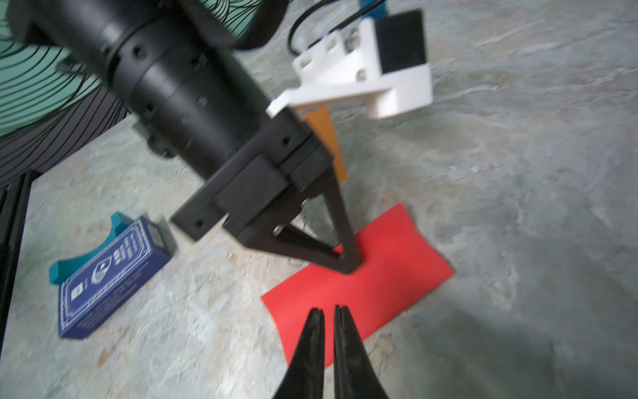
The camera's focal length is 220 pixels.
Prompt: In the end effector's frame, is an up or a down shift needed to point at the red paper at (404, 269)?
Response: Shift down.

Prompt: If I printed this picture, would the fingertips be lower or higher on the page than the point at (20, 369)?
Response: In the picture, the fingertips appear higher than the point at (20, 369).

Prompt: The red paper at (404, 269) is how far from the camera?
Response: It's about 6.0 inches away.

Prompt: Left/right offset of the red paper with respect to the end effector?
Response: Just about 2.1 inches to the right.

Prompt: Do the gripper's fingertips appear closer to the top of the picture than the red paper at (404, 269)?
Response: No.

